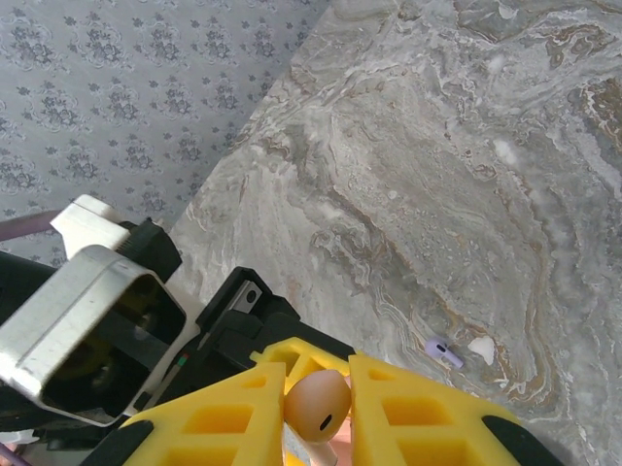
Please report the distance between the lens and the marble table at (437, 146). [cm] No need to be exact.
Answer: 40 cm.
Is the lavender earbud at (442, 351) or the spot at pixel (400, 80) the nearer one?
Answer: The lavender earbud at (442, 351).
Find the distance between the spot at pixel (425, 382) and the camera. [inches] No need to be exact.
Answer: 3 in.
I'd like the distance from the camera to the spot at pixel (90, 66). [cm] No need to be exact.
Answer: 54 cm.
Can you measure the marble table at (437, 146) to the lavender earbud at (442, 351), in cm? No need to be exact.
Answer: 21 cm.
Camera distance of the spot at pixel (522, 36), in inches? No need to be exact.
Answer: 15 in.
